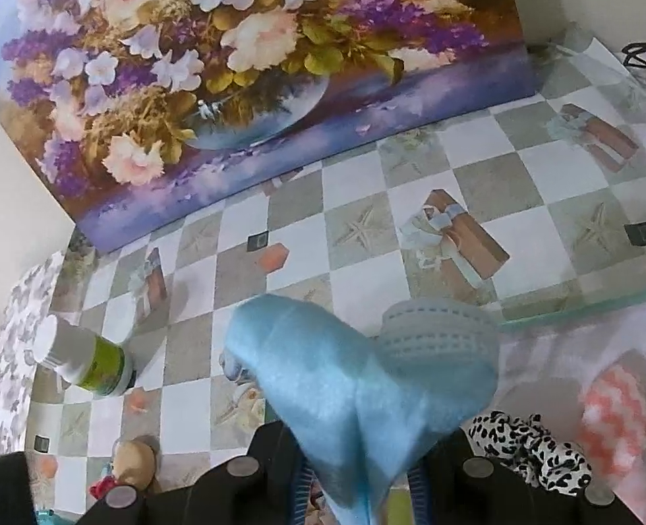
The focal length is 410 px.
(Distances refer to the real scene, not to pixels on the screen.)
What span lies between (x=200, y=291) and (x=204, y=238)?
6.9cm

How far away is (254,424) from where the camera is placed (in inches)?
11.74

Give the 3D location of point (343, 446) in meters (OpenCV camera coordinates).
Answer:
(0.004, 0.036, 0.074)

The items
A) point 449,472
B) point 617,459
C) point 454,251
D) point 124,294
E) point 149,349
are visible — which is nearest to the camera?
point 449,472

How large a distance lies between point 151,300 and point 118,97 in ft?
0.761

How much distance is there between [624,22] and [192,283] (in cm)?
61.4

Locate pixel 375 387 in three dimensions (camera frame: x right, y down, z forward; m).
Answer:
(0.009, 0.022, 0.069)

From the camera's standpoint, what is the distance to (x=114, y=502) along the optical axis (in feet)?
0.203

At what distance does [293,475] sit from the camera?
0.075 m

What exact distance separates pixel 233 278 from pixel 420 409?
0.342 meters

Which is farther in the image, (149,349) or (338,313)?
(149,349)

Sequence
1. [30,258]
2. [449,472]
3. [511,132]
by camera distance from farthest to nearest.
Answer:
[30,258], [511,132], [449,472]

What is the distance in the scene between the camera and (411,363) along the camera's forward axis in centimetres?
7.3

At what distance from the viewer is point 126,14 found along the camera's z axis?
1.037 feet

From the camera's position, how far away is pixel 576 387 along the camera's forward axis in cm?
21.0

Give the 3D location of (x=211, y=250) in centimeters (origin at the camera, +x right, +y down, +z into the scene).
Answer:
(-12.0, -1.3, 42.6)

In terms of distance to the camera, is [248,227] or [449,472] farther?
[248,227]

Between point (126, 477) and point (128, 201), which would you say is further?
point (128, 201)

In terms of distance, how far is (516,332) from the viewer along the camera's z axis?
23.7 centimetres

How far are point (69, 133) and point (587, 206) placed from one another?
1.793 ft

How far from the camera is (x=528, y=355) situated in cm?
23.4

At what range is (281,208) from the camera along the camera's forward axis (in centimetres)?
41.2

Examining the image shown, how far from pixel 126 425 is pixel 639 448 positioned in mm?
432
